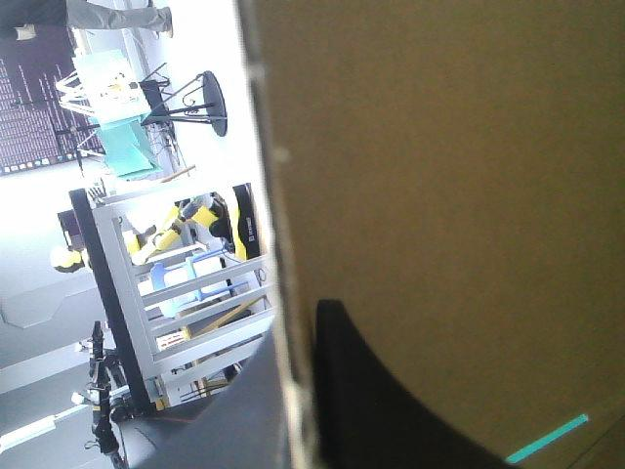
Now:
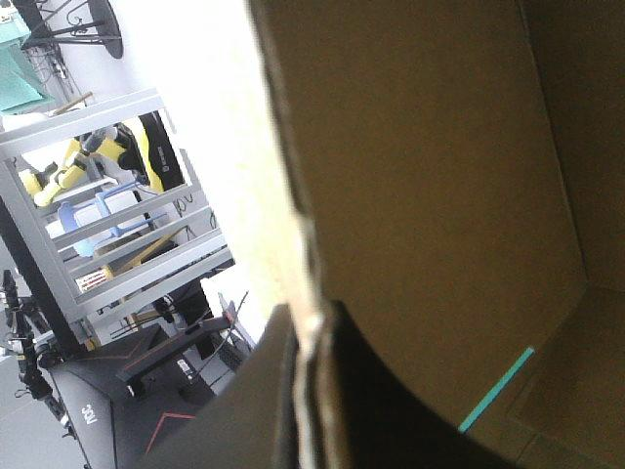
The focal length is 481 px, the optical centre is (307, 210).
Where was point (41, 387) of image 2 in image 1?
[109, 442]
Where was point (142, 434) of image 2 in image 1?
out of view
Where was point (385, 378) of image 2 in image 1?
on the gripper
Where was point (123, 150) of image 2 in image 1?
[215, 219]
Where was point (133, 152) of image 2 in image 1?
[224, 221]
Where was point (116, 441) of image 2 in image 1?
out of view
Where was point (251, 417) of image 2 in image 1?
on the gripper
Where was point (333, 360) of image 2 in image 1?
on the gripper
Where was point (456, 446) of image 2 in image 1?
on the gripper
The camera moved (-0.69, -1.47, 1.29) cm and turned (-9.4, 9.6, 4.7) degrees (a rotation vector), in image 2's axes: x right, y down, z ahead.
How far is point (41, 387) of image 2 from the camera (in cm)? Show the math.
In image 1: (109, 442)
Lens distortion: small
With the camera's turn undone = (109, 442) rotated by (9.4, -9.6, -4.7) degrees = (42, 384)
Disparity in y = 384 - 387 = -3 px, too small to triangulate
Estimated depth ≈ 277.4 cm
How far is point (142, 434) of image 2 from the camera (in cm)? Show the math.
In image 1: out of view, so can't triangulate
Estimated depth ≈ 166.6 cm
